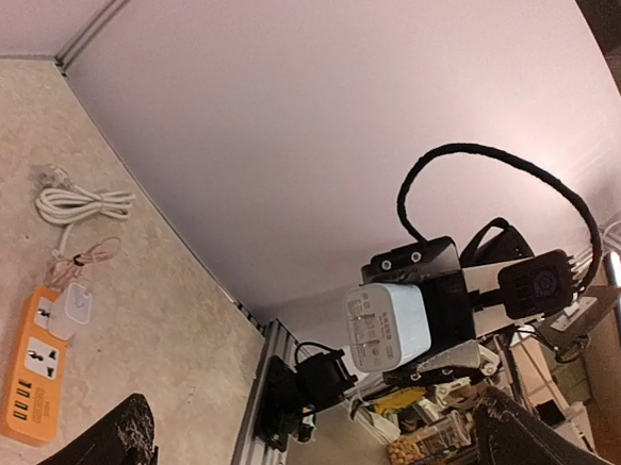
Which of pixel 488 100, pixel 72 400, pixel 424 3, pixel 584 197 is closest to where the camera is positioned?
pixel 72 400

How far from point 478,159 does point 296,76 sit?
378 millimetres

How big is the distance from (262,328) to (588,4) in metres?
2.824

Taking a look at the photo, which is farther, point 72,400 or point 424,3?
point 424,3

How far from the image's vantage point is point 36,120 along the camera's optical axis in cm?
45.9

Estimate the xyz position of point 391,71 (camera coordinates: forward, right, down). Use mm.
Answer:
(626, 146, -289)

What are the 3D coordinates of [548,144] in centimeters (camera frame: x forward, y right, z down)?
(64.7, 48.3, -17.9)

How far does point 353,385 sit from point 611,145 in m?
0.744

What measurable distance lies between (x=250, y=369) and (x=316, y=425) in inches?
7.64

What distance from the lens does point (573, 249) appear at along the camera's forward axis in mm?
721

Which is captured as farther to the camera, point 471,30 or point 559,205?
point 559,205

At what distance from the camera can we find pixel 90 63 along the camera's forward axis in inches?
25.10

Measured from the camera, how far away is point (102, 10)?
0.574 metres

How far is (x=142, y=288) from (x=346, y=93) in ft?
1.555

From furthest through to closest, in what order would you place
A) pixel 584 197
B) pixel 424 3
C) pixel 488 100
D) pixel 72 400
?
pixel 584 197 → pixel 488 100 → pixel 424 3 → pixel 72 400

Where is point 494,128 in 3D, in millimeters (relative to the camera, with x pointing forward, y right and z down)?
(647, 355, -200)

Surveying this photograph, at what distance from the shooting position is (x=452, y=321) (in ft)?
0.747

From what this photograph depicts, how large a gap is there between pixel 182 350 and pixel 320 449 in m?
0.340

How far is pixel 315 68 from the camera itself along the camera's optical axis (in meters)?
0.632

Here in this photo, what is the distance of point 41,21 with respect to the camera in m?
0.464

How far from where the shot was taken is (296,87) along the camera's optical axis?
2.116 ft

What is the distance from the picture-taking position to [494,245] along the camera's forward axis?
0.320 meters

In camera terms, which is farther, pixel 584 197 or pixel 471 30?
pixel 584 197
